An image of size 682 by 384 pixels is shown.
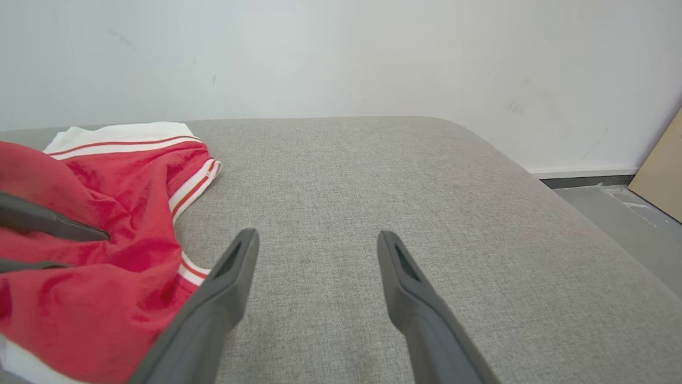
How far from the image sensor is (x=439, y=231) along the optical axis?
0.773ft

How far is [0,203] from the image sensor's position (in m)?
0.153

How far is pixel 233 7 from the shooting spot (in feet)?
1.751

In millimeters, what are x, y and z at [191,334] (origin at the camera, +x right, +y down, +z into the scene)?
(-31, 30, 61)

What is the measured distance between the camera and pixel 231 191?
0.811 feet

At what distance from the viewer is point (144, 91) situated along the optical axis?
579mm

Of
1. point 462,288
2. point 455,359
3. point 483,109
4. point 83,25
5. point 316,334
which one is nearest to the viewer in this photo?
point 455,359

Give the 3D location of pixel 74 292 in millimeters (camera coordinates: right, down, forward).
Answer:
(-115, 44, 120)

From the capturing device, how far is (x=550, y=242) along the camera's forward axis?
0.801 feet

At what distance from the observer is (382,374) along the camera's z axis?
0.150 meters

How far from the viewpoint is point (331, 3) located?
0.564 metres

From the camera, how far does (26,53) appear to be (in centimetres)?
49.4

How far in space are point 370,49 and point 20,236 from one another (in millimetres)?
618

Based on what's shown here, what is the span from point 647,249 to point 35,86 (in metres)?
1.441

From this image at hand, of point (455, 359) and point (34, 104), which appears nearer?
point (455, 359)

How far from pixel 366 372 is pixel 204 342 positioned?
113 millimetres

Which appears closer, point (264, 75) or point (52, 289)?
point (52, 289)

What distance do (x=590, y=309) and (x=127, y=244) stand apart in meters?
0.290

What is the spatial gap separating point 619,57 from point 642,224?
0.463 metres

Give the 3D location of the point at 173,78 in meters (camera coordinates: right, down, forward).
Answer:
(-0.332, -0.226, 0.579)

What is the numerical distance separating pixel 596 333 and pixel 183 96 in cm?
69.2

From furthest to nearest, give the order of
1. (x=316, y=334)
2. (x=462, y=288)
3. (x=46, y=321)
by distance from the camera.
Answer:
1. (x=462, y=288)
2. (x=316, y=334)
3. (x=46, y=321)
